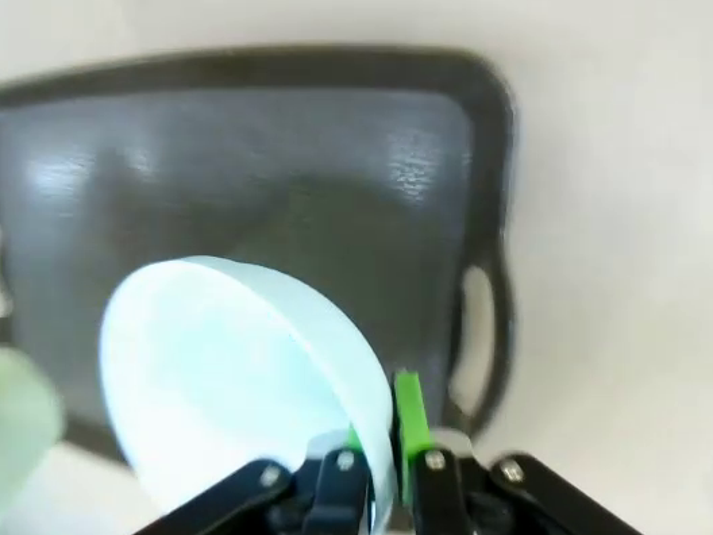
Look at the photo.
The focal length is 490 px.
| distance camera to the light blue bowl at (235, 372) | 17.1cm |
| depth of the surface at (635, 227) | 22.4cm |
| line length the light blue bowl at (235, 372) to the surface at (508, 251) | 15.0cm |
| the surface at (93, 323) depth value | 32.4cm |
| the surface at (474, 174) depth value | 23.3cm |
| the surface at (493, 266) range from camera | 24.7cm |
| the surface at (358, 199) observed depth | 25.2cm |
